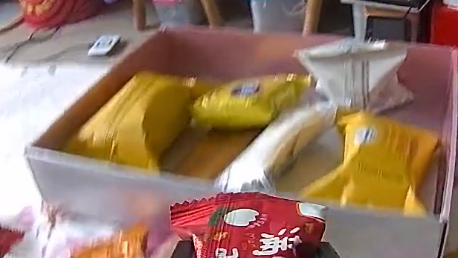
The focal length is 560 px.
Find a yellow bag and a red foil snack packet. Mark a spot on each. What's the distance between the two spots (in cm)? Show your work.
Yellow bag: at (252, 102), depth ≈ 37.1 cm
Red foil snack packet: at (256, 243), depth ≈ 12.5 cm
Gap in the image plane ≈ 4.2 cm
Depth gap = 37.1 − 12.5 = 24.6 cm
Distance = √(gap in the image plane² + depth gap²) = √(4.2² + 24.6²) = 25.0 cm
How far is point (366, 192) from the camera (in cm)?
28.1
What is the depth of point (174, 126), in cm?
37.8
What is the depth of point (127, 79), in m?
0.428
